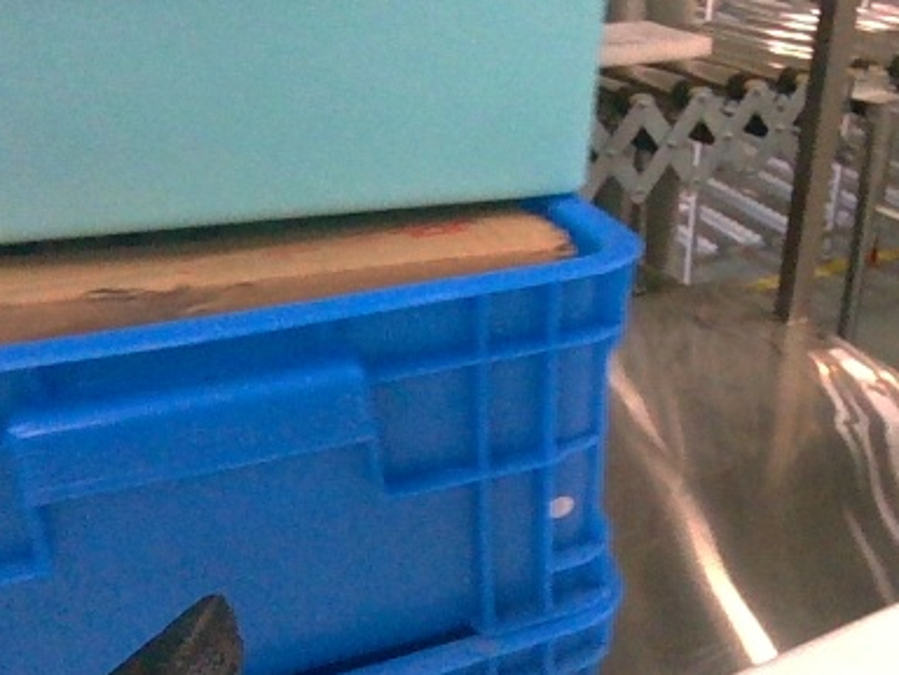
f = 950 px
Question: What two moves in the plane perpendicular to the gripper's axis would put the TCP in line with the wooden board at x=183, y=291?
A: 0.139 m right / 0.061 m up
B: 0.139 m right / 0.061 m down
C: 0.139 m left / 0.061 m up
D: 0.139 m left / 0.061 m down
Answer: D

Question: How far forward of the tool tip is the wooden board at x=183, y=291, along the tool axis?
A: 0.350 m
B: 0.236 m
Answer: B

